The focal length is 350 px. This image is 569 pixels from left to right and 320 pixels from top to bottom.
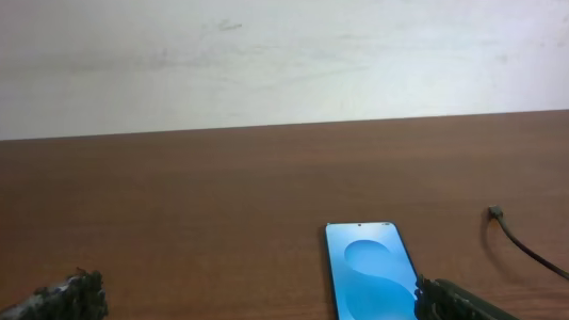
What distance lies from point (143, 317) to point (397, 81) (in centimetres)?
52.5

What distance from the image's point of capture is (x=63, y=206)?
42.7 cm

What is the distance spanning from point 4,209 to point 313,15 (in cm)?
51.4

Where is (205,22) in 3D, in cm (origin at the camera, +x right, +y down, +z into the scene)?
(-12.5, -21.5, 54.6)

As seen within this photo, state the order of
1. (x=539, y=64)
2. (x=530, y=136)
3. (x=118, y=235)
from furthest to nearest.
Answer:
1. (x=539, y=64)
2. (x=530, y=136)
3. (x=118, y=235)

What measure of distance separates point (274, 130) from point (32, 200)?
37.4cm

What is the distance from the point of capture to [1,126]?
1.990 feet

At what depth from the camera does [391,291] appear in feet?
0.964

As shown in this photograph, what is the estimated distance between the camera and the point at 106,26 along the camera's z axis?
1.767 ft

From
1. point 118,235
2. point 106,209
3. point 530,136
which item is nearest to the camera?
point 118,235

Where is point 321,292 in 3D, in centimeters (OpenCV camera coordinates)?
(3.2, 11.6, 30.0)

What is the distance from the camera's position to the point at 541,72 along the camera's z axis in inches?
24.10

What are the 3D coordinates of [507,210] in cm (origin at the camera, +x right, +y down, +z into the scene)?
(25.0, 5.7, 39.6)

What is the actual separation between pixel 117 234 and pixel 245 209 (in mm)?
147

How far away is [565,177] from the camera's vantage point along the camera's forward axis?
450 millimetres

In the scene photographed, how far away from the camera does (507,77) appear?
0.614 metres

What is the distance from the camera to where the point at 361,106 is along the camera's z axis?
62.5 centimetres

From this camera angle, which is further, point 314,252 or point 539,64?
point 539,64

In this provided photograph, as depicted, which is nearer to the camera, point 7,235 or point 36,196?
point 7,235

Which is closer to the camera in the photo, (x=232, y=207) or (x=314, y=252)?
(x=314, y=252)

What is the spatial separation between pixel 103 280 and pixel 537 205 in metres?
0.472

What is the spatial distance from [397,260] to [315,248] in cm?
7.9

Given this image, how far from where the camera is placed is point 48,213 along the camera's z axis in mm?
414
